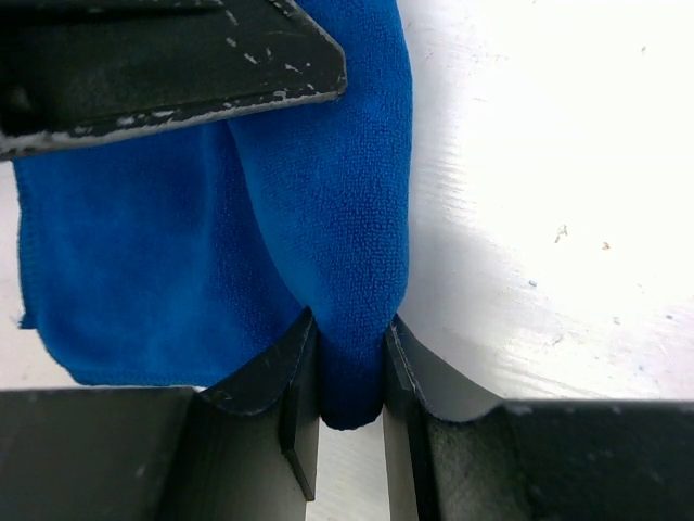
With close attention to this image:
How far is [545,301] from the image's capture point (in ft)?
0.504

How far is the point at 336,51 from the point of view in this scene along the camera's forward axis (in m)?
0.112

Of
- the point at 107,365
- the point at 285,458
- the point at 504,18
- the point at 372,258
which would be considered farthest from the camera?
the point at 107,365

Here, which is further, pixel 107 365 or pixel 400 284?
pixel 107 365

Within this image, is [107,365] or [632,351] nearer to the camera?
[632,351]

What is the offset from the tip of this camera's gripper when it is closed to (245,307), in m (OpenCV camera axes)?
(-0.040, -0.003, 0.009)

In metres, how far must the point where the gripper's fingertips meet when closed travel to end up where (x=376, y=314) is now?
0.024

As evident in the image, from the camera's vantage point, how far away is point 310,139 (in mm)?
135

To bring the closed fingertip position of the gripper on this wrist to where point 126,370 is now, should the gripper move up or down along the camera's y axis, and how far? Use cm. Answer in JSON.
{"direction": "down", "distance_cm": 2.7}

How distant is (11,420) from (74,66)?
75mm

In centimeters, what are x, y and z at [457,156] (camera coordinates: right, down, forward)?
(3.7, -4.1, 15.7)

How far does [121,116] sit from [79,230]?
12.8 cm

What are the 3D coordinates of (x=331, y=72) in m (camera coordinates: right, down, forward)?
(-0.007, -0.052, 0.113)

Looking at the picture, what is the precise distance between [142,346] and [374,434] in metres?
0.106

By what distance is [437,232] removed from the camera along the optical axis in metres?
0.161

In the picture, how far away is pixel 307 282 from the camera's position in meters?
0.133

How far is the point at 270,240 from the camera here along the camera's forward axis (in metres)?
0.142

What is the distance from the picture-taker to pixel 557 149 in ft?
0.490

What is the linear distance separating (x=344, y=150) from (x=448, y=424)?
0.337 ft

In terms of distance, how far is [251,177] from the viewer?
142 millimetres

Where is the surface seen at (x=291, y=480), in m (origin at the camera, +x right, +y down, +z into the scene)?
(-0.012, 0.041, 0.081)

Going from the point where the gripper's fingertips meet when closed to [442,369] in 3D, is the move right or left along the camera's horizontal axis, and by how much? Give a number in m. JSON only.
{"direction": "right", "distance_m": 0.020}

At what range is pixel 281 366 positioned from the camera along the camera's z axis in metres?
0.093

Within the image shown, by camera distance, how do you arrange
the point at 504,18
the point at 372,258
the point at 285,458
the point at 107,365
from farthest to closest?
the point at 107,365, the point at 504,18, the point at 372,258, the point at 285,458

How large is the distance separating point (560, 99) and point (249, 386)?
0.140 metres

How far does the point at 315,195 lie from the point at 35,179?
144 millimetres

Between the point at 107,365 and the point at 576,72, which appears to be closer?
the point at 576,72
